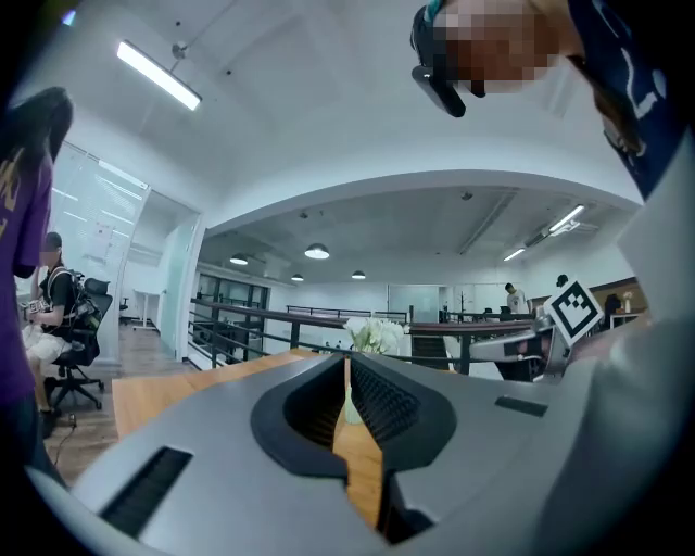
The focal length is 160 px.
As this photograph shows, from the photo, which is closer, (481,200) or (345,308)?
(481,200)

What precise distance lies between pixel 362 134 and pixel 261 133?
1.75 metres

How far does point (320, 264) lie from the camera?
763.5 cm

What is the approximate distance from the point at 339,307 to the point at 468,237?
5.87 metres

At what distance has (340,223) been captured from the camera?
4.57 metres

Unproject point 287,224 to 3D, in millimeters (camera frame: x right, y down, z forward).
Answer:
(-1782, -1572, 4612)

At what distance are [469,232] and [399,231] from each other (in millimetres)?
2358

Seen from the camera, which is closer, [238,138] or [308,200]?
[308,200]

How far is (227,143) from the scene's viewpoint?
1.96 meters

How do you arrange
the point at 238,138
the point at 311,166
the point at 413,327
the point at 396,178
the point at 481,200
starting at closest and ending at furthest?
the point at 413,327
the point at 396,178
the point at 311,166
the point at 238,138
the point at 481,200

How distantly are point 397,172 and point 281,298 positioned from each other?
8.21 meters

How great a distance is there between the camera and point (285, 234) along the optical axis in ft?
17.16

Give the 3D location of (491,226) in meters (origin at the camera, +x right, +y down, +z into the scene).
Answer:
(4.496, -1.574, 4.021)

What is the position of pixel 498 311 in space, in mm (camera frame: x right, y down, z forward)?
(6036, 1367, 5072)

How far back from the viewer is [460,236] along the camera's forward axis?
4722mm

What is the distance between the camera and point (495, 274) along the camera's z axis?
5.36 m

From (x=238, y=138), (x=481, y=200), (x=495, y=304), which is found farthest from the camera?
(x=495, y=304)

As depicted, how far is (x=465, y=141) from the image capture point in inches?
41.27

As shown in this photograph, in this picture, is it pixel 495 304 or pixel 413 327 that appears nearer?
pixel 413 327

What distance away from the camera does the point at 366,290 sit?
23.509 feet

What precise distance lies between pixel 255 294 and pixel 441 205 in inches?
322.45

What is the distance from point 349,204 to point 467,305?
19.201 ft

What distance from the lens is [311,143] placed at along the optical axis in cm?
172.6
